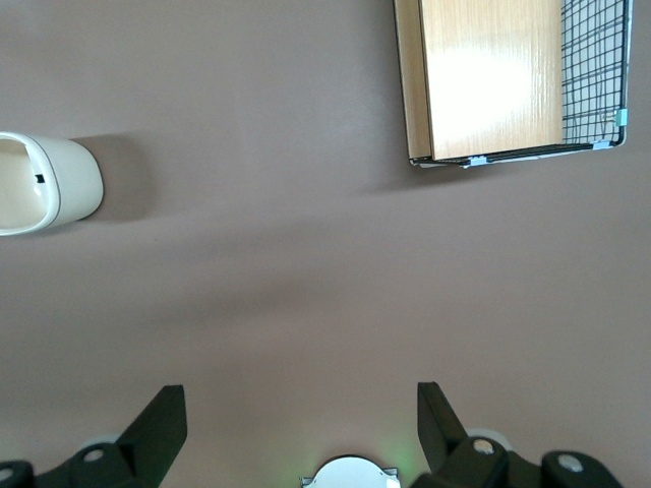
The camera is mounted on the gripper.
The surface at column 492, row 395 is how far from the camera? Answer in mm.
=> 713 millimeters
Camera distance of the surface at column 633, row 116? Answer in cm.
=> 60.7 centimeters
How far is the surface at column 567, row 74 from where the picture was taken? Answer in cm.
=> 45.6 centimeters
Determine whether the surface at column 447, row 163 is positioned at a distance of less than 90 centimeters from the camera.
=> yep
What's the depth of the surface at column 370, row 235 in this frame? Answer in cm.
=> 64.8 centimeters
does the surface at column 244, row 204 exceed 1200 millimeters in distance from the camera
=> nope
